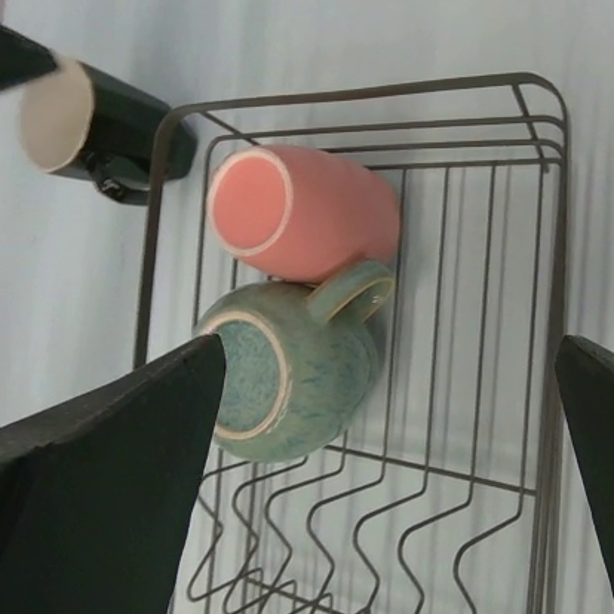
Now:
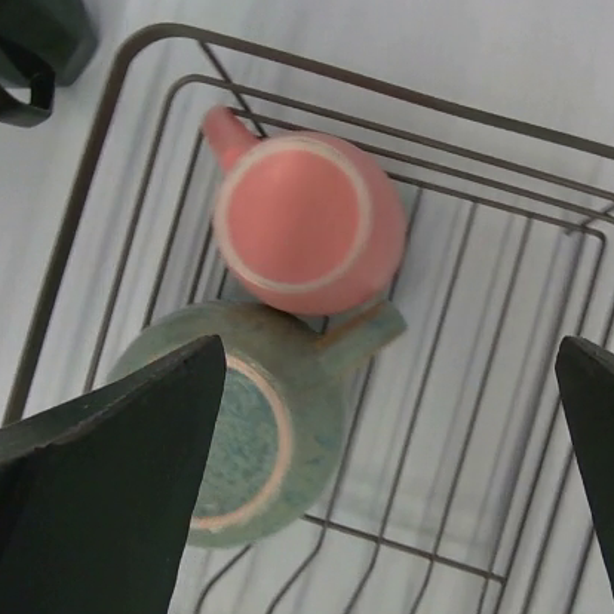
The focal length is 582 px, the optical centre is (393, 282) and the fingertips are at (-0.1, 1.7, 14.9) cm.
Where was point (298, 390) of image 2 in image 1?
[290, 329]
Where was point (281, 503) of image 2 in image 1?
[291, 414]
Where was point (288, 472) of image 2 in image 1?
[291, 390]
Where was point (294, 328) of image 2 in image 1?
[293, 289]
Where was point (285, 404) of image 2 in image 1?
[281, 340]
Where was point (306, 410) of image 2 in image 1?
[297, 342]
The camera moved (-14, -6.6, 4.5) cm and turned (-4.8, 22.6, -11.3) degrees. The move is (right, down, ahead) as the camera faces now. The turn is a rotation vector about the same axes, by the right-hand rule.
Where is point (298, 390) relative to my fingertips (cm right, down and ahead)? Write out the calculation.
In image 1: (290, 329)
Lens distortion: small
Corrected for the turn = (290, 329) rotated by (4.8, -22.6, 11.3) degrees = (18, 234)
Shift in x = 18 - 298 = -280 px
Pixels from centre = 18 - 393 = -375 px
Depth = (focal length * move right - pixels from centre * move ahead) / shift = (582 * (-14) - (-375) * 4.5) / (-280) = (-8148 - (-1687.5)) / (-280) = -6460.5 / (-280) = 23.1 cm
Right of the camera = (x - centre x) * depth / focal length = (298 - 393) * 23.1 / 582 = -3.8 cm
Down from the camera = (y - centre y) * depth / focal length = (390 - 282) * 23.1 / 582 = 4.3 cm
Offset = (right, down, depth) - fingertips = (-3.8, 4.3, 23.1) - (-0.1, 1.7, 14.9) = (-3.7, 2.6, 8.2) cm
Between the fingers? no
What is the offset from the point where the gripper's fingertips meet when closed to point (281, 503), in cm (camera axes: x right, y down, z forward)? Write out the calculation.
In image 1: (291, 414)
Lens distortion: small
Corrected for the turn = (291, 414) rotated by (4.8, -22.6, 11.3) degrees = (2, 331)
Shift in x = 2 - 281 = -279 px
Pixels from centre = 2 - 393 = -391 px
Depth = (focal length * move right - pixels from centre * move ahead) / shift = (582 * (-14) - (-391) * 4.5) / (-279) = (-8148 - (-1759.5)) / (-279) = -6388.5 / (-279) = 22.9 cm
Right of the camera = (x - centre x) * depth / focal length = (281 - 393) * 22.9 / 582 = -4.4 cm
Down from the camera = (y - centre y) * depth / focal length = (503 - 282) * 22.9 / 582 = 8.7 cm
Offset = (right, down, depth) - fingertips = (-4.4, 8.7, 22.9) - (-0.1, 1.7, 14.9) = (-4.3, 7.0, 8.0) cm
Between the fingers? no
